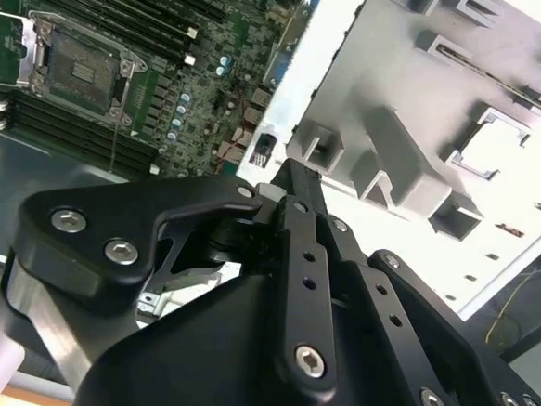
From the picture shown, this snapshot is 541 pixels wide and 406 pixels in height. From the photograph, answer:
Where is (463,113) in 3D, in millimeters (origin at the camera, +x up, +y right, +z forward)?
(85, 184, 347)

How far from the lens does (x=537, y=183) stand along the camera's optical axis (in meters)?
0.39

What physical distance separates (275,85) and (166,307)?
174 mm

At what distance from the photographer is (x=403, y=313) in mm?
88

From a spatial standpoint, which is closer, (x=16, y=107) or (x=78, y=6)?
(x=78, y=6)

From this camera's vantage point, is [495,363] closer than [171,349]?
No

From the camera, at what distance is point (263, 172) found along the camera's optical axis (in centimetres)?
20.6

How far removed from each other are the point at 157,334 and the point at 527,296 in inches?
76.96

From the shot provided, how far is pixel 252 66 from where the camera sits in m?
0.32

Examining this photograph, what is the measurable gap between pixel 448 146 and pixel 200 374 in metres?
0.37

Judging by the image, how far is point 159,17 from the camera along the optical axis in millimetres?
301

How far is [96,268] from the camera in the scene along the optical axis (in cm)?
6.6

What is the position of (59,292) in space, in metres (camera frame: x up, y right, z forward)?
(-0.017, -0.040, 0.069)

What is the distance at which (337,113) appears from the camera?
1.158 ft

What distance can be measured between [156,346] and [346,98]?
322 mm

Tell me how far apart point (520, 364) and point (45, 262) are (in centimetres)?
226.7

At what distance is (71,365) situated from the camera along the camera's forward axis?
0.212ft

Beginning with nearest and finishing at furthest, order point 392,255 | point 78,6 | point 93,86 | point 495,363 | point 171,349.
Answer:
point 171,349 < point 495,363 < point 392,255 < point 78,6 < point 93,86

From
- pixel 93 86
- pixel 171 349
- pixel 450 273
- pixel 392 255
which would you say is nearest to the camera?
pixel 171 349

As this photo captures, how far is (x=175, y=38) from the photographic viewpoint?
0.31m

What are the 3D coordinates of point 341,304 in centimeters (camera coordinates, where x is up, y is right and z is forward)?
(-2.6, 1.8, 9.4)

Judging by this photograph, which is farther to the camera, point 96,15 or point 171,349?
point 96,15

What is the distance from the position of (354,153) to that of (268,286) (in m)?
0.31
